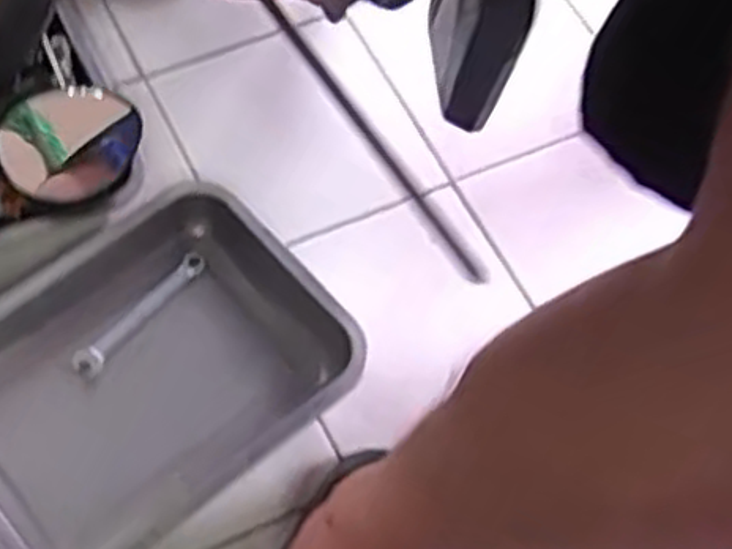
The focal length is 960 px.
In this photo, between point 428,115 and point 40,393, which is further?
point 428,115

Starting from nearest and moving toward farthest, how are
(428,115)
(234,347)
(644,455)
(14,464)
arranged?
(644,455), (14,464), (234,347), (428,115)

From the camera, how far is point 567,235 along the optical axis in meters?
0.84

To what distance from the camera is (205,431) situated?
702 millimetres

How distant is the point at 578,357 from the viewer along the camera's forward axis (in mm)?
396

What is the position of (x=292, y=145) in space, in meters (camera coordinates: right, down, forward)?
(-0.066, -0.111, 0.846)

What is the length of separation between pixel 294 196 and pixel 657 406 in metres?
0.51

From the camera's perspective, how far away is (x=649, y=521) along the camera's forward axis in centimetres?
39.3

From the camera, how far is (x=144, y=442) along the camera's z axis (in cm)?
69.6

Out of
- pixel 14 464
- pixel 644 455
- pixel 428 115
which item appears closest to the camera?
pixel 644 455

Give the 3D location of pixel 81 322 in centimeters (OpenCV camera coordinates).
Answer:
(-22.0, 3.7, 72.1)

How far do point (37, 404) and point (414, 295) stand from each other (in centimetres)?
31.6

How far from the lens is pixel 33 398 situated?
27.21 inches

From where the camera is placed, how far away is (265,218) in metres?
0.81

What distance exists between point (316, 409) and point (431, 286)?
0.560ft

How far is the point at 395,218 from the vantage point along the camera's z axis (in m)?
0.83

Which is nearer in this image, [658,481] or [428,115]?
[658,481]

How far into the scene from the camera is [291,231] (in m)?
0.81

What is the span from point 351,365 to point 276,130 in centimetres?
24.4

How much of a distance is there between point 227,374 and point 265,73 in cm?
29.4

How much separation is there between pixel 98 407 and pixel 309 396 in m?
0.16

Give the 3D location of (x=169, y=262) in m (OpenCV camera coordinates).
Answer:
(-0.156, -0.009, 0.753)

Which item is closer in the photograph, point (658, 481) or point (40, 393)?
point (658, 481)
